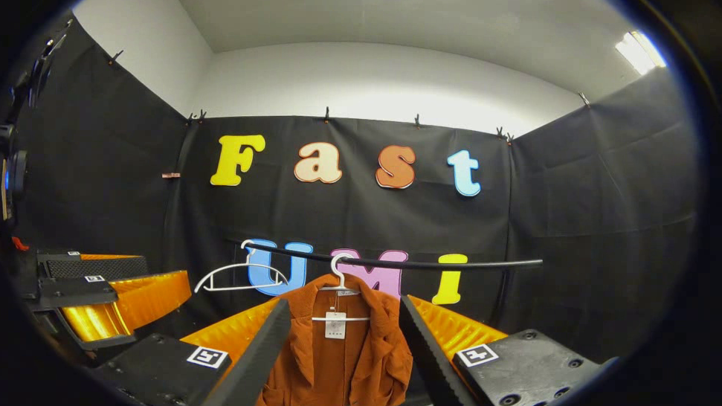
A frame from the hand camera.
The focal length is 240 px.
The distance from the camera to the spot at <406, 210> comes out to 1079 mm.
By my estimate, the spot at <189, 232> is 965 mm from the camera.
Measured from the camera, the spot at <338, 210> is 1058 mm away.
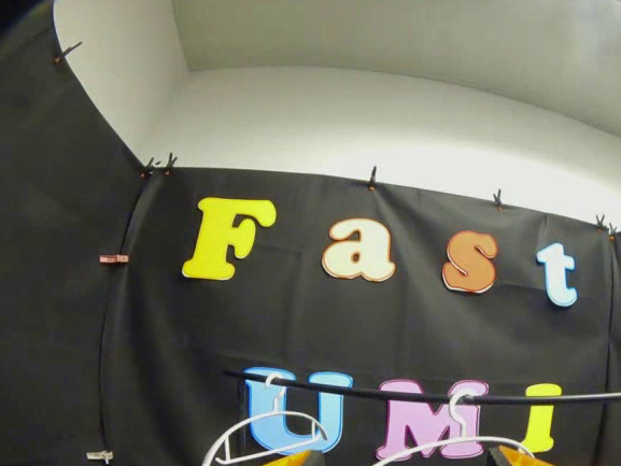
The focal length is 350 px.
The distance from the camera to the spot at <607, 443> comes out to 670 mm.
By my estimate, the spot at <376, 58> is 2011 mm from the camera.
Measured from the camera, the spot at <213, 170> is 1292 mm away.
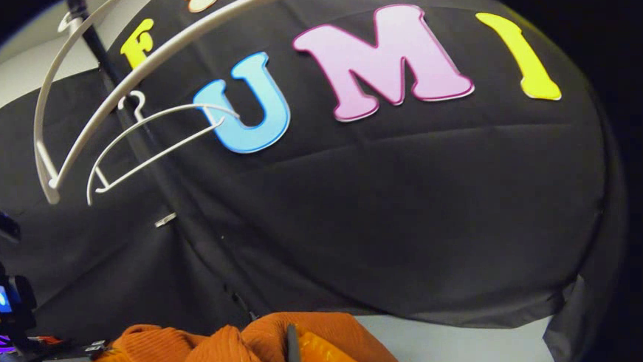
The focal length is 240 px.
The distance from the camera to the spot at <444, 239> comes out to 579 mm.
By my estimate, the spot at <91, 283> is 594 mm from the camera.
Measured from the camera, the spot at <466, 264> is 574 mm away.
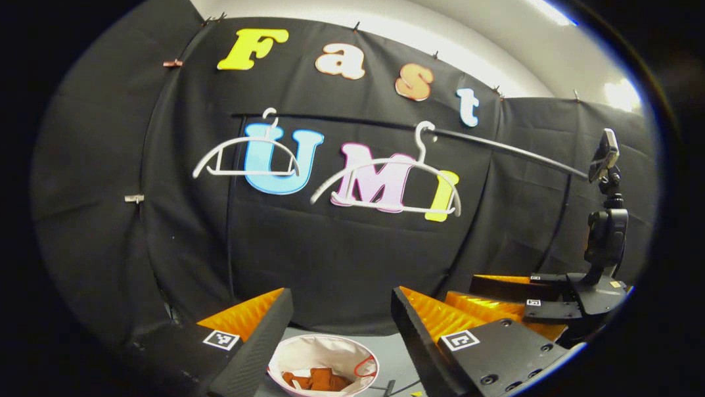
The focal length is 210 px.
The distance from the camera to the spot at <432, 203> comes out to 1041 mm.
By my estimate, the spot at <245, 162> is 772 mm from the camera.
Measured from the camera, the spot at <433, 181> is 1012 mm away.
